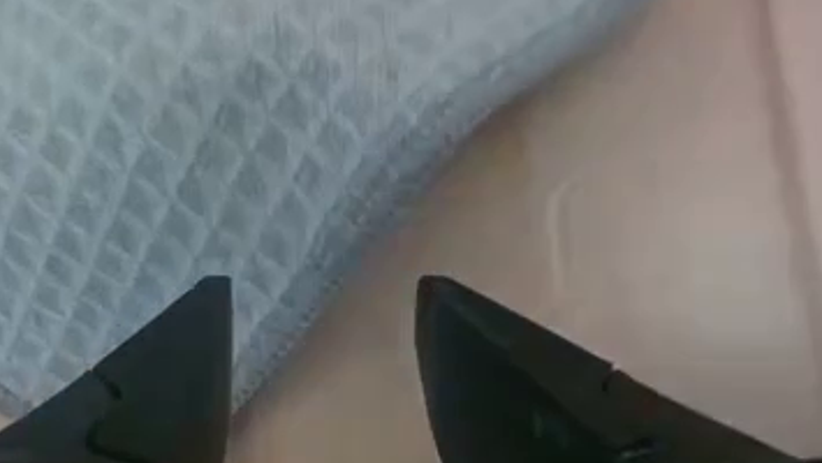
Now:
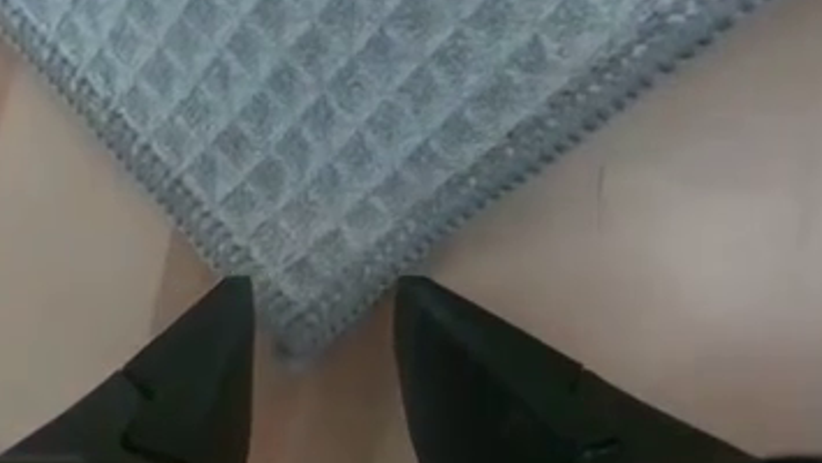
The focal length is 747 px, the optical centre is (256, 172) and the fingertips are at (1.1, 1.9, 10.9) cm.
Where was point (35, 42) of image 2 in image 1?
out of view
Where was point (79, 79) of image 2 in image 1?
out of view
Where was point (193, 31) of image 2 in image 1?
[6, 292]
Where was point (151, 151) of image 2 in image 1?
[1, 386]
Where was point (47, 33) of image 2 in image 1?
out of view
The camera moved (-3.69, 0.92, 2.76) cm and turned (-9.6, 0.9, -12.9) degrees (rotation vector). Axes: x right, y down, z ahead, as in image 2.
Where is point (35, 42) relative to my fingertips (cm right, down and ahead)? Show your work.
In image 1: out of view, so can't triangulate
Depth ≈ 11.7 cm
Right of the camera = (x - centre x) · depth / focal length = (35 - 256) · 11.7 / 747 = -3.5 cm
Down from the camera = (y - centre y) · depth / focal length = (42 - 172) · 11.7 / 747 = -2.0 cm
Offset = (right, down, depth) - fingertips = (-3.5, -2.0, 11.7) - (1.1, 1.9, 10.9) = (-4.6, -3.9, 0.8) cm
Would closing now pinch that exact spot? no
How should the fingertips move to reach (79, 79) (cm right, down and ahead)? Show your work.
In image 1: out of view, so can't triangulate
Depth ≈ 11.5 cm
Right of the camera = (x - centre x) · depth / focal length = (79 - 256) · 11.5 / 747 = -2.7 cm
Down from the camera = (y - centre y) · depth / focal length = (79 - 172) · 11.5 / 747 = -1.4 cm
Offset = (right, down, depth) - fingertips = (-2.7, -1.4, 11.5) - (1.1, 1.9, 10.9) = (-3.8, -3.3, 0.6) cm
Would closing now pinch that exact spot? no
